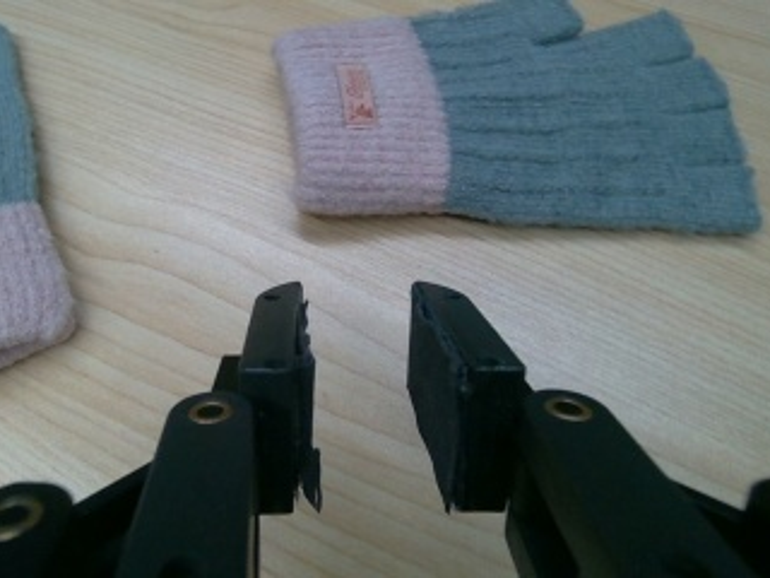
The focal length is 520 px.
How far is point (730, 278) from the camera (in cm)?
16.6
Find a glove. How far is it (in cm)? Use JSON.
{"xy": [511, 119], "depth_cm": 18.9}
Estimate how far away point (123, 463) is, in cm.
15.0
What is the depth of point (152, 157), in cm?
19.5
